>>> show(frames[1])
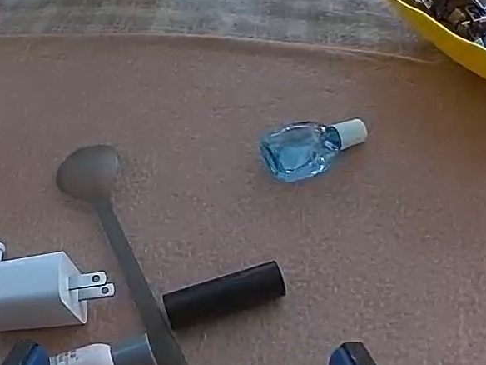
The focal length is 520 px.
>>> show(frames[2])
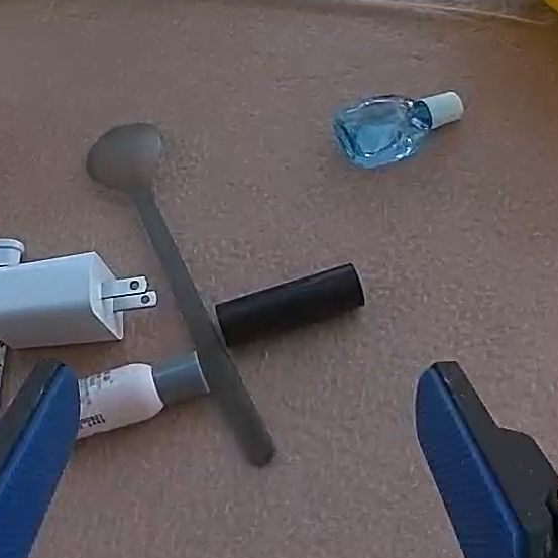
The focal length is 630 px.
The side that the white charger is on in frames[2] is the left.
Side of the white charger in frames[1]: left.
